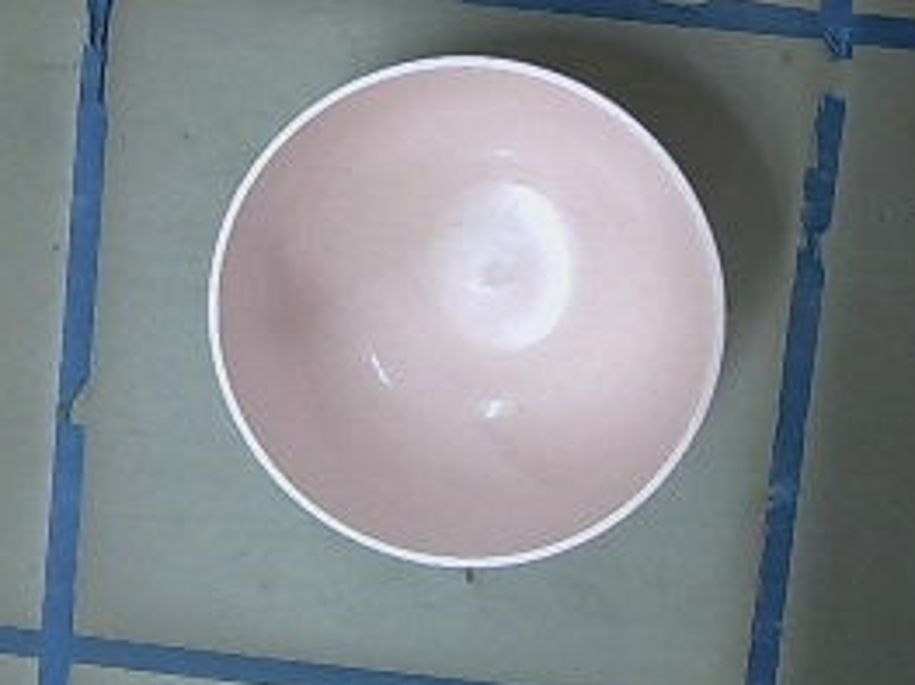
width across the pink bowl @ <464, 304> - 14.8 cm
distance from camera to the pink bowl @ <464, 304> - 52.1 cm
